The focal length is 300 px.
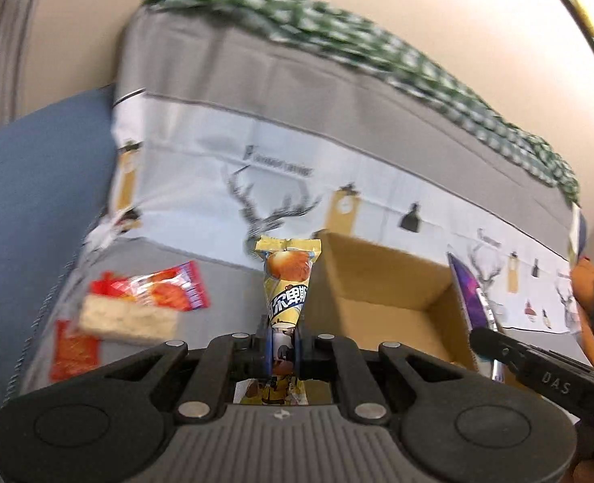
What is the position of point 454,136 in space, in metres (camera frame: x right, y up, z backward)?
(0.386, 0.257, -0.628)

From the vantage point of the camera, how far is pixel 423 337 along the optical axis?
448 mm

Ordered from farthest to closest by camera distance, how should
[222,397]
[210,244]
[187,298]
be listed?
[210,244], [187,298], [222,397]

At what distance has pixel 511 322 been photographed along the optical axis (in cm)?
67.8

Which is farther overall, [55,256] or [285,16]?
[285,16]

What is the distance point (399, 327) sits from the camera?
447 mm

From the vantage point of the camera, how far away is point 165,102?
460 millimetres

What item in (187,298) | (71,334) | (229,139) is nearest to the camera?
(71,334)

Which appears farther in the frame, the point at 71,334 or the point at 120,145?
the point at 120,145

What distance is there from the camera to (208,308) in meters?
0.370

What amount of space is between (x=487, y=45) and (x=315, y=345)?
40.68 inches

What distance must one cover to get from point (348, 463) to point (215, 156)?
0.543m

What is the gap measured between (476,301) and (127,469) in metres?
0.246

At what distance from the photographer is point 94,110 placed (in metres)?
0.366

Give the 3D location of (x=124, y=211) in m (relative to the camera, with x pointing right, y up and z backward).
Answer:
(-0.286, 0.053, -0.441)

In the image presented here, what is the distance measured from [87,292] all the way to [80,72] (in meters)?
0.624

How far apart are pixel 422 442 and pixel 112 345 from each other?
12.67 inches

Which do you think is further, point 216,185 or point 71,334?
point 216,185

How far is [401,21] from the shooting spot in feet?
1.987

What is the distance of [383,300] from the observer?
1.545ft

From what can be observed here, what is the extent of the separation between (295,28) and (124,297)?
1.740 ft

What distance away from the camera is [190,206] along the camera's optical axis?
51.3 centimetres

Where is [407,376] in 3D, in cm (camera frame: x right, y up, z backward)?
(3.1, -3.7, -7.3)
